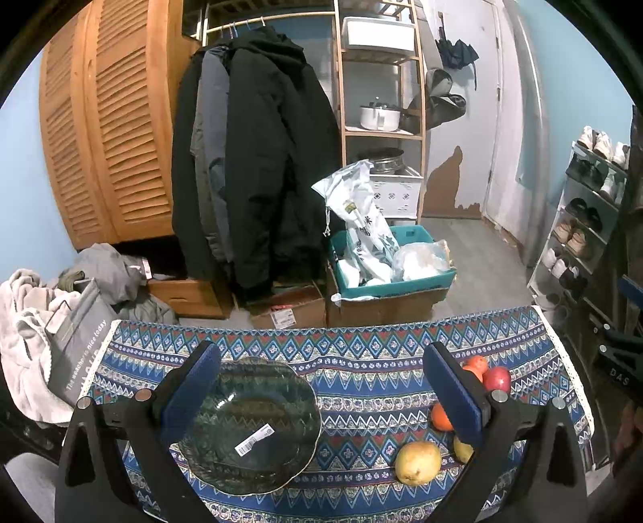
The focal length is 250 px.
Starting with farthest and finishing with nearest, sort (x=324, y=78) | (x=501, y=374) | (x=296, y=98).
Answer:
(x=324, y=78) > (x=296, y=98) > (x=501, y=374)

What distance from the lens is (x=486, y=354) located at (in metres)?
0.416

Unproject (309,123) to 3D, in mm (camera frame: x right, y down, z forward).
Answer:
(-28, -405, 589)

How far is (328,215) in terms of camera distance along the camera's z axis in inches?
24.00

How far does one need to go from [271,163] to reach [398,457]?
643mm

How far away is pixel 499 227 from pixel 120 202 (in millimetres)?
2299

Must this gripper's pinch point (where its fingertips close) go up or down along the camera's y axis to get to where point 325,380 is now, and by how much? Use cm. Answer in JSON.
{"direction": "down", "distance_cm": 14.6}

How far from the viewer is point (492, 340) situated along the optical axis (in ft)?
1.421

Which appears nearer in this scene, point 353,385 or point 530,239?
point 353,385

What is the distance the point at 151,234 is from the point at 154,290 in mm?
279

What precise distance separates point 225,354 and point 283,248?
393mm

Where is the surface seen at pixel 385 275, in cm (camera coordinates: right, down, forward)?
(18.5, 1.2, 68.0)

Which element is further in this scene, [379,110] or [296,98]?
[379,110]

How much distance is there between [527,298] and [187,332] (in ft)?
5.009

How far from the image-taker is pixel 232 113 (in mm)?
478

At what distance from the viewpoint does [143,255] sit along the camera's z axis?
2.918 ft

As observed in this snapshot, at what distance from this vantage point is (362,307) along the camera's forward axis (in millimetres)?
664

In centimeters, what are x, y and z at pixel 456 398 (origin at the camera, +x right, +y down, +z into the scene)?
(5.0, 4.7, 7.2)

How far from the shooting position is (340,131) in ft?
2.337

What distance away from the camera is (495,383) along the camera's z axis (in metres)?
0.311

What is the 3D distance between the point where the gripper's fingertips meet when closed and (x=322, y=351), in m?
0.319

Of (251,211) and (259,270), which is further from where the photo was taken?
(259,270)

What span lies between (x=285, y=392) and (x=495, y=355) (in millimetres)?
436

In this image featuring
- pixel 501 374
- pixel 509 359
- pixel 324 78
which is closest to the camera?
pixel 501 374

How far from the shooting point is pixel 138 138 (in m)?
0.514

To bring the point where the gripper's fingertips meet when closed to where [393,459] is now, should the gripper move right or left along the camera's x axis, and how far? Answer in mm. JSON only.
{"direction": "right", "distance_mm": 113}

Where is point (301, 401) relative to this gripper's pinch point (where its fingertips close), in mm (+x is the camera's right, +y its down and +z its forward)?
(-29, 167, 214)
